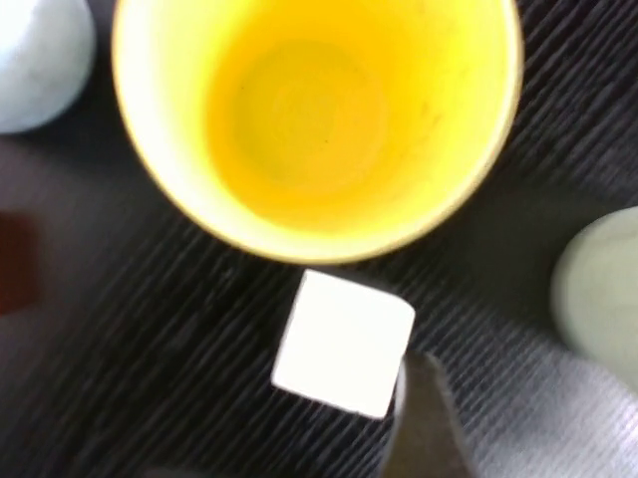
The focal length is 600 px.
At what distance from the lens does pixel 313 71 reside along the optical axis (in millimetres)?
199

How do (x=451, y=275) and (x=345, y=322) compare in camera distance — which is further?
(x=451, y=275)

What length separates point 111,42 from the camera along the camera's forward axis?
0.205m

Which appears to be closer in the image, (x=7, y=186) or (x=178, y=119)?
(x=178, y=119)

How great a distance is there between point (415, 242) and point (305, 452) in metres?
0.081

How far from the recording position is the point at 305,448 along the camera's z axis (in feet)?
0.677

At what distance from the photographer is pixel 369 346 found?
0.179m

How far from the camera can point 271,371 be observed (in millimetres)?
207

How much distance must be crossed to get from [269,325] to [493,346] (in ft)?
0.253

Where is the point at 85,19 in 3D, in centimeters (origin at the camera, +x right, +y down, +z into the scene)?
(-7.0, -6.7, 18.1)

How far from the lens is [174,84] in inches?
5.21

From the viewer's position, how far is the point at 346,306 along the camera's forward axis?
0.588 feet

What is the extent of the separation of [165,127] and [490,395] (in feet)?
0.477

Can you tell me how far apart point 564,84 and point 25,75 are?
167 millimetres

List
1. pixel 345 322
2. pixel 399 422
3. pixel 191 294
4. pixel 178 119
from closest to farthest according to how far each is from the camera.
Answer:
1. pixel 399 422
2. pixel 178 119
3. pixel 345 322
4. pixel 191 294

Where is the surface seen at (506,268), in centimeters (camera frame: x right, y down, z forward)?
(6.4, 0.8, 20.9)

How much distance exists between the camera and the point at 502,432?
0.209 meters
